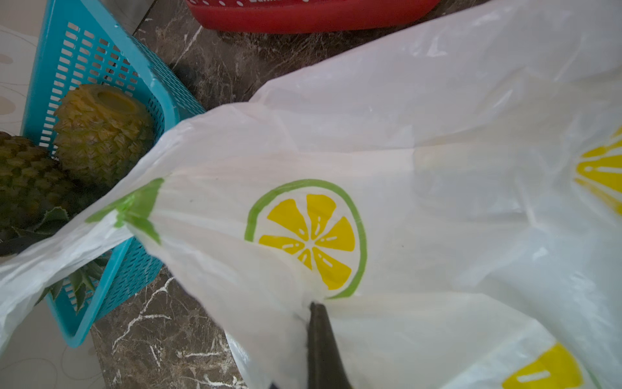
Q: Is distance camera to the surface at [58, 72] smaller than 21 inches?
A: yes
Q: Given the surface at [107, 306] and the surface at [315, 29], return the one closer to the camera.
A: surface at [315, 29]
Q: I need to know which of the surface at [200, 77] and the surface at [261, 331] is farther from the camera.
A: surface at [200, 77]
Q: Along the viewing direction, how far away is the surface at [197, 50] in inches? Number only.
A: 11.9
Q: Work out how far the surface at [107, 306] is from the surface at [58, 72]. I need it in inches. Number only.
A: 11.3
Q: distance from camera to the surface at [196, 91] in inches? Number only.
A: 12.1
